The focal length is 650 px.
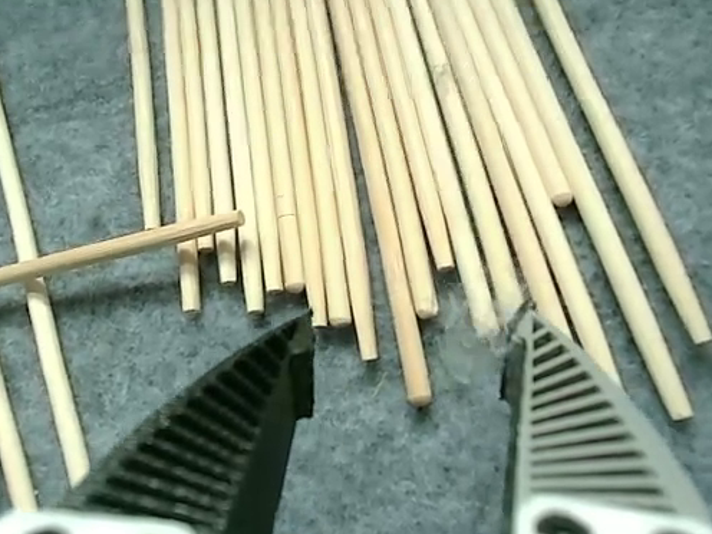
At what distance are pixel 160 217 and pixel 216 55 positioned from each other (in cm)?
5.3

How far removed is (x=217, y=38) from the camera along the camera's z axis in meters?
0.20

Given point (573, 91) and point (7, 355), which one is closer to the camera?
point (573, 91)

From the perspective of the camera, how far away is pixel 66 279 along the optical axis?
0.638 feet

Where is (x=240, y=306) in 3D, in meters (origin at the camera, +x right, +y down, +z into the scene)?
(-0.032, 0.011, 0.177)

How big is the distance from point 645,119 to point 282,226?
0.10 m

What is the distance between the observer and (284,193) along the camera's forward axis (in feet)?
0.58

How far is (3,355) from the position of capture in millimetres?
192

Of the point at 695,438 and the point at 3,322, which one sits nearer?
the point at 695,438

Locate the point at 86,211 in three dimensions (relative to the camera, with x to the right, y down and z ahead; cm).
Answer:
(-8.4, -1.7, 20.1)

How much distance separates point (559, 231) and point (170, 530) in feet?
0.37

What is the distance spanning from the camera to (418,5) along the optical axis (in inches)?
7.21

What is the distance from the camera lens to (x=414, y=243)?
16.4 centimetres

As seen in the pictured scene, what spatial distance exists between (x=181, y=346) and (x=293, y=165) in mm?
59

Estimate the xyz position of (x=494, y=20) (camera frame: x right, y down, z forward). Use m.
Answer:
(0.038, -0.068, 0.177)

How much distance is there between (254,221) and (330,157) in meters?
0.03

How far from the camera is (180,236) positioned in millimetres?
172

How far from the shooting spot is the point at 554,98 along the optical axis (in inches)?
6.61

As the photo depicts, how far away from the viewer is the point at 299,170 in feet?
0.59

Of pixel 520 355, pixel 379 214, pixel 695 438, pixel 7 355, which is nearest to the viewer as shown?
pixel 520 355

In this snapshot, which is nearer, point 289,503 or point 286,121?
point 289,503

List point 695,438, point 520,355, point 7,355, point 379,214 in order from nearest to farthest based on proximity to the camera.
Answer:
1. point 520,355
2. point 695,438
3. point 379,214
4. point 7,355

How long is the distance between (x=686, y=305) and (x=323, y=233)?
0.09 metres
